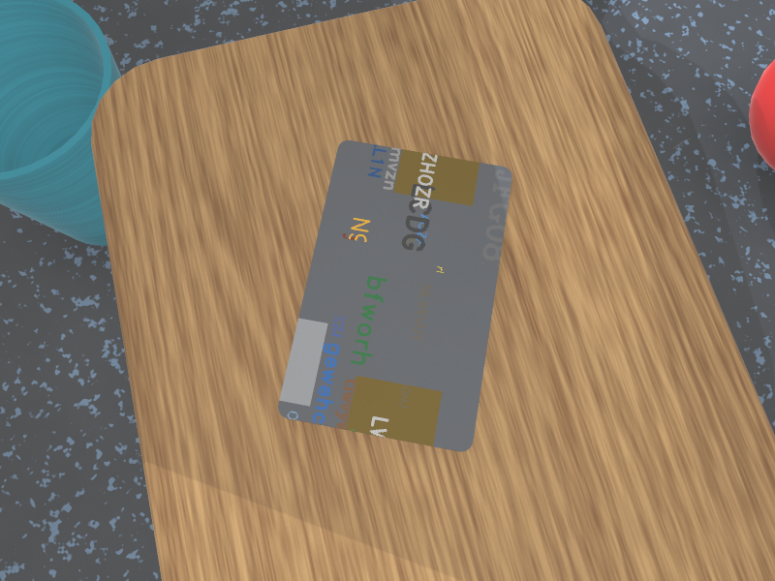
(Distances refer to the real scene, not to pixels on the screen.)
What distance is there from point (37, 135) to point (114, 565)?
8.42 inches

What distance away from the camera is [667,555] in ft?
0.558

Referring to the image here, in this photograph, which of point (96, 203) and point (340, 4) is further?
point (340, 4)

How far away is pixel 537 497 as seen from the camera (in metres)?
0.174

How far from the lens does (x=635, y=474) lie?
0.176m

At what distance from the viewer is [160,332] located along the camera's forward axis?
186 mm

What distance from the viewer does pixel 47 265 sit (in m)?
0.344

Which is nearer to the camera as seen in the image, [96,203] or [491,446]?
[491,446]

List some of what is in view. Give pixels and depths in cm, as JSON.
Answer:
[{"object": "card", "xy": [399, 296], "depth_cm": 18.8}]

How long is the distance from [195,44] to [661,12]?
27.6cm

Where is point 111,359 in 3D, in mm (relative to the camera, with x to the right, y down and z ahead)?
(-139, 35, 330)

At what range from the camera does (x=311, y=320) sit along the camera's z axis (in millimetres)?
186

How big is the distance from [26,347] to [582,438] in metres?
0.282

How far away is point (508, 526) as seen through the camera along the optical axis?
0.172 metres

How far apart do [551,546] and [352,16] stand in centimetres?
17.2

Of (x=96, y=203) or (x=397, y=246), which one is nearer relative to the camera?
(x=397, y=246)

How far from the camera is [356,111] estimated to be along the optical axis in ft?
0.674

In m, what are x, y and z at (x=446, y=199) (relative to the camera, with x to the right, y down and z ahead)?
(0.018, -0.027, 0.196)
